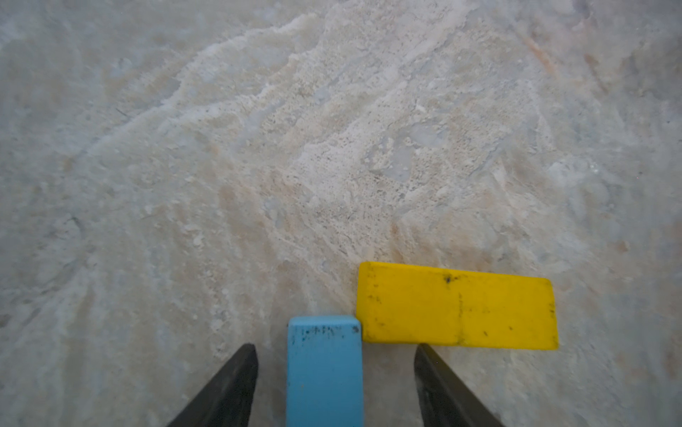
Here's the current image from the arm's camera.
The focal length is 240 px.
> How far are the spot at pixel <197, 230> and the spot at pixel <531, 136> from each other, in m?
0.192 meters
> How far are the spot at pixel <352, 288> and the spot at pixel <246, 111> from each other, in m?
0.096 meters
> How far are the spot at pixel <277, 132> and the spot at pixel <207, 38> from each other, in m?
0.060 meters
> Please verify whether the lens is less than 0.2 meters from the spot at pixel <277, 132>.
Yep.
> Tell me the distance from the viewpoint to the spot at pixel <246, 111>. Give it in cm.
Around 11.9 centimeters.
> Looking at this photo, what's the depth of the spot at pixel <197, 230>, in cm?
The depth is 10.5 centimeters.
